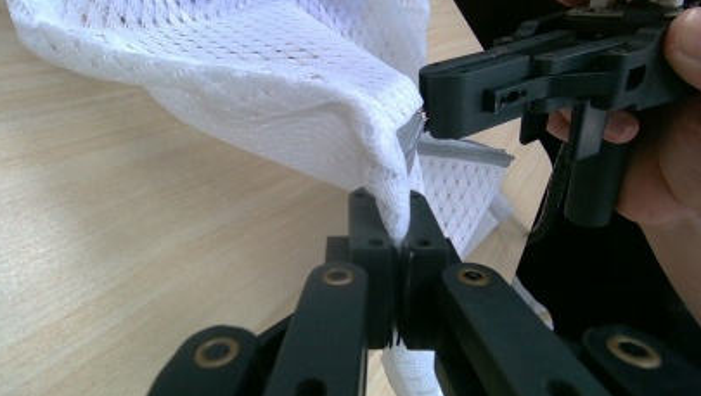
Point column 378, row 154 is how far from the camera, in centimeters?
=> I'd say 9 centimeters.
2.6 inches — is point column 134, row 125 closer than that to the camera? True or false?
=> False
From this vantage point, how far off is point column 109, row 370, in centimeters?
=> Point column 109, row 370 sits about 11 centimeters away.
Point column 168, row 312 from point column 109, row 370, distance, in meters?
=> ~0.02 meters
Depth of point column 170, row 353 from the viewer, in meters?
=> The camera is 0.12 meters from point column 170, row 353.
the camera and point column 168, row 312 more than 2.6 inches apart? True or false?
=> True
